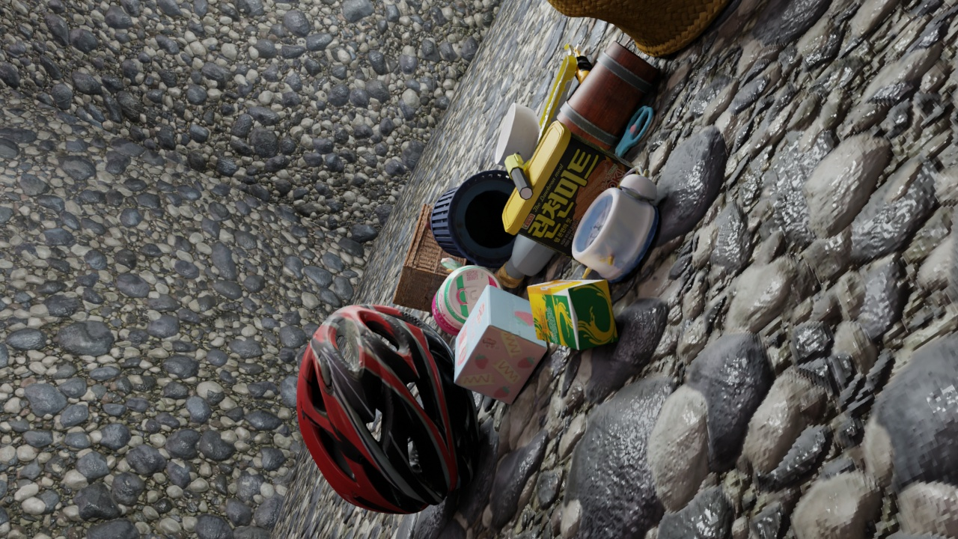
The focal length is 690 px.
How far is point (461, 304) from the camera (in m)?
0.96
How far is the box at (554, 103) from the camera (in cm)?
114.9
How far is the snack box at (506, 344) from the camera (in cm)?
82.7
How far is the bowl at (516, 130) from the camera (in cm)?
112.9
